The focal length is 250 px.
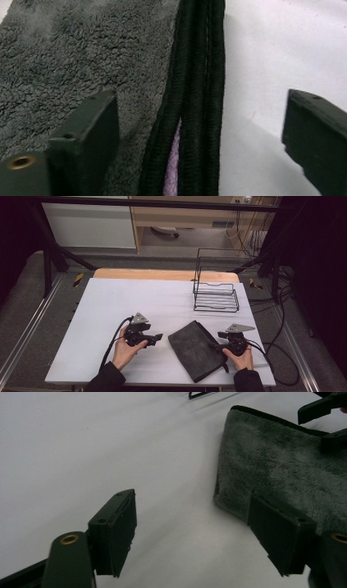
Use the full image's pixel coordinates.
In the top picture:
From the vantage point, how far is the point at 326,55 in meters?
0.14

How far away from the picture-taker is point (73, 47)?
150 mm

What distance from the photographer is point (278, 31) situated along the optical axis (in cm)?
15.4

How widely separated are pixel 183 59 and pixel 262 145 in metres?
0.06

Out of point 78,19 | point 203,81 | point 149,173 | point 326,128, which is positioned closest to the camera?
point 326,128

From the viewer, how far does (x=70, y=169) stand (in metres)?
0.07

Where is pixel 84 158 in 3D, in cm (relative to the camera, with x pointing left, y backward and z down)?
(2.3, -6.5, 1.5)

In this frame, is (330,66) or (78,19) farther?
(78,19)

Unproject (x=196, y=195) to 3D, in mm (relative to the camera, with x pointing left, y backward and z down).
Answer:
(-9, -98, 37)

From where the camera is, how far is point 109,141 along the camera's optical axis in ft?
0.28

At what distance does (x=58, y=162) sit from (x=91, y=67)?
0.08 metres

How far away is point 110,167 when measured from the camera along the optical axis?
9.3 cm

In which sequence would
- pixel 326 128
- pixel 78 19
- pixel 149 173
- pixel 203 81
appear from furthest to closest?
1. pixel 78 19
2. pixel 203 81
3. pixel 149 173
4. pixel 326 128

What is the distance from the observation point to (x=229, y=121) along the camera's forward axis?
13.0cm

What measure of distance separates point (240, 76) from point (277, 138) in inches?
1.58

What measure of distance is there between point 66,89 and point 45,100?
13mm

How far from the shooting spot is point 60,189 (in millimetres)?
68

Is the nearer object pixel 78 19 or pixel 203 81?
pixel 203 81

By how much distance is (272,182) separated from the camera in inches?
4.40

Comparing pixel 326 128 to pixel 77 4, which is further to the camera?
pixel 77 4

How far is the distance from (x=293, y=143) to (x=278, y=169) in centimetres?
3.3

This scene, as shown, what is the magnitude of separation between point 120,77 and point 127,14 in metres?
0.05

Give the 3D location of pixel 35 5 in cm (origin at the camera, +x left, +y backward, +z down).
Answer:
(9.7, -17.8, -6.6)
